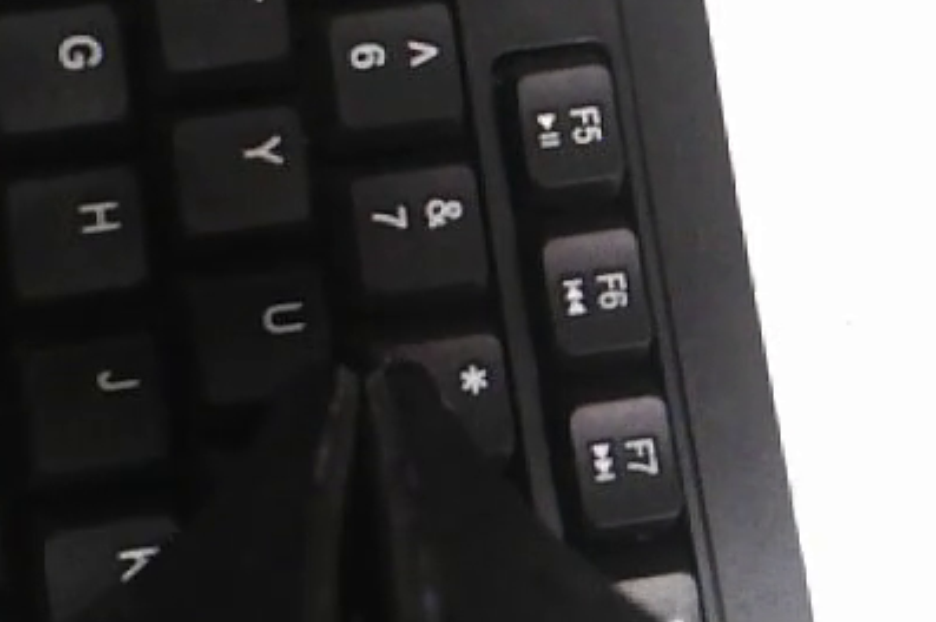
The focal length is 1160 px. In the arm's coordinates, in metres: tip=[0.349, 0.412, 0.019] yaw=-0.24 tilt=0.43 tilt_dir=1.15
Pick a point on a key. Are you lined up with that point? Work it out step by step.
Key: pixel (239, 161)
Spot straight below the gripper: (354, 498)
Gap right in the picture ≈ -0.014 m
Gap up in the picture ≈ 0.036 m
Picture right, in the arm's axes = (cos(yaw), sin(yaw)) = (cos(-0.24), sin(-0.24)) = (0.971, -0.238)
Picture up, in the arm's axes = (-sin(yaw), cos(yaw)) = (0.238, 0.971)
Move = gap right × picture right + gap up × picture up = -0.014 × (0.971, -0.238) + 0.036 × (0.238, 0.971) = (-0.005, 0.038) m
New position = tip + move = (0.349, 0.412) + (-0.005, 0.038) = (0.344, 0.450) m
Distance to move = √((-0.005)² + 0.038²) = 0.038 m
Lined up (within 0.02 m)? 0.038 ≥ 0.02, so no
